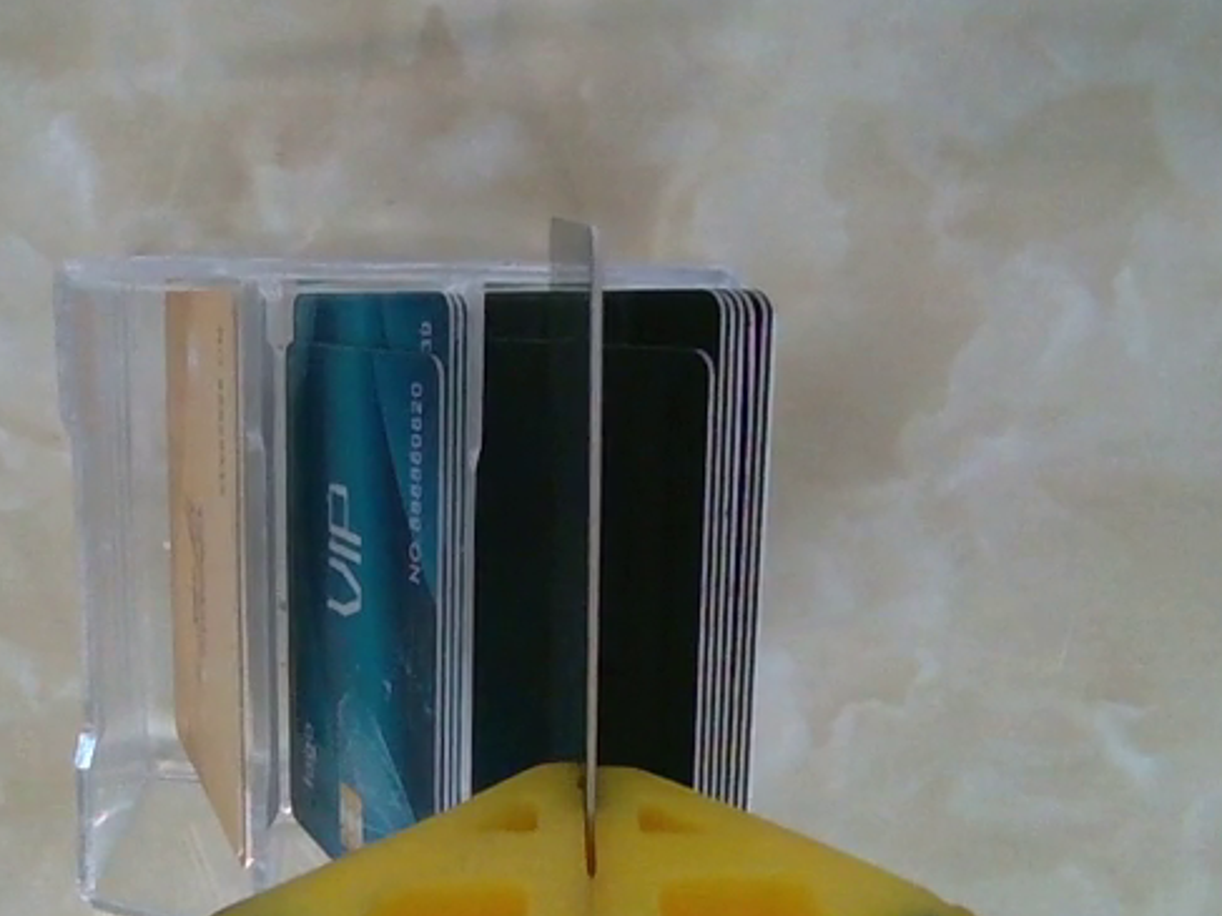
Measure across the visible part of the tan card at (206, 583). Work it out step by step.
Physical size ≈ 8.6 cm
Edges: (200, 289), (211, 804)
Size in the image = √((211 - 200)² + (804 - 289)²) = 515 px
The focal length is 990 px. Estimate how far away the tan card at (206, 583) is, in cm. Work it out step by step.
Distance from the camera = focal length · physical size / size in the image = 990 · 8.6 / 515 = 16.5 cm
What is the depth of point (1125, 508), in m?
0.17
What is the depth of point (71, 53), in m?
0.19
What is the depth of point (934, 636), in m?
0.18
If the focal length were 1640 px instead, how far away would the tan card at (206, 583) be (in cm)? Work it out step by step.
Distance from the camera = focal length · physical size / size in the image = 1640 · 8.6 / 515 = 27.4 cm
